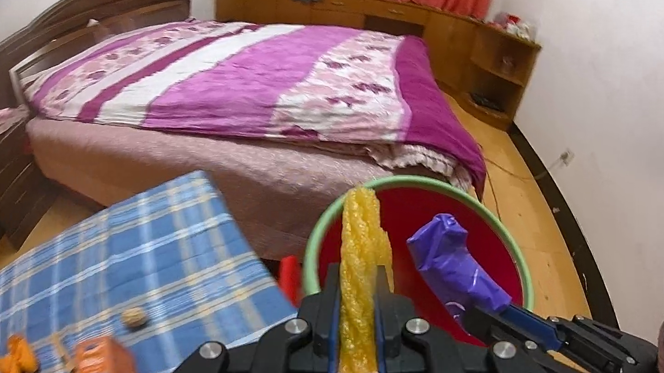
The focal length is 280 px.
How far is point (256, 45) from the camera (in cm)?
119.0
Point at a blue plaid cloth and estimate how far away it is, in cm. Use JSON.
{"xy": [135, 255], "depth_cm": 23.4}
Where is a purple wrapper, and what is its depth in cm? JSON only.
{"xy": [451, 260], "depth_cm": 15.1}
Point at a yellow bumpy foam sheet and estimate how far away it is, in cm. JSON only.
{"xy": [362, 264], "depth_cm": 11.1}
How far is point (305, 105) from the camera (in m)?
0.592
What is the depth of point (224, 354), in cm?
6.3
